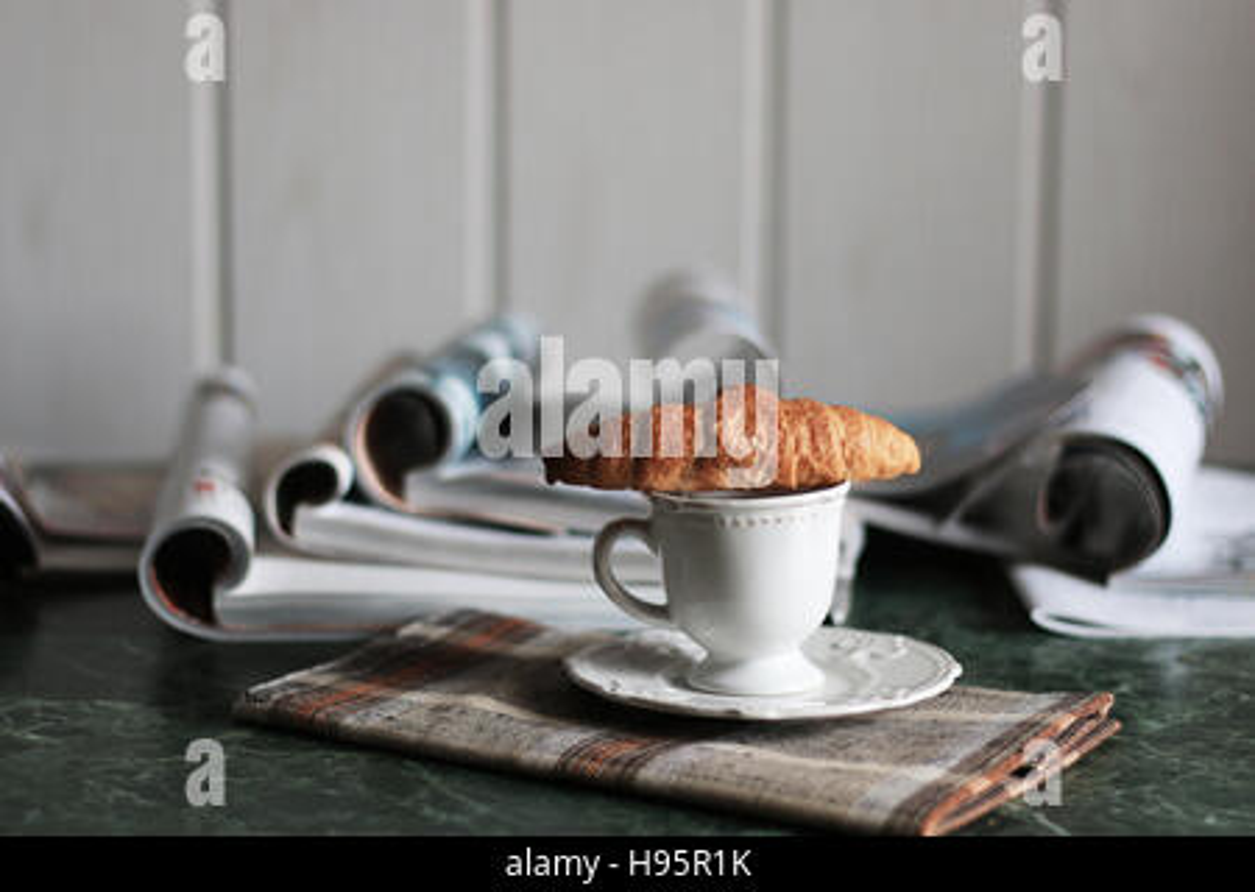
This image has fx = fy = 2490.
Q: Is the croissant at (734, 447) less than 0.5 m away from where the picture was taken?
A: no
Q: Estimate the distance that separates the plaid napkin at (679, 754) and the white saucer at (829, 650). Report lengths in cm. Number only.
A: 12.6
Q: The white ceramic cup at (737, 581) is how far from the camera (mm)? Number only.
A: 913
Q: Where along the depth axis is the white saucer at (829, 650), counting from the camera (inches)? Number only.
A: 38.6
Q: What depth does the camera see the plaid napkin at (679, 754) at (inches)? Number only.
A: 34.4
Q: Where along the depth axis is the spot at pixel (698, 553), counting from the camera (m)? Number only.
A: 0.915
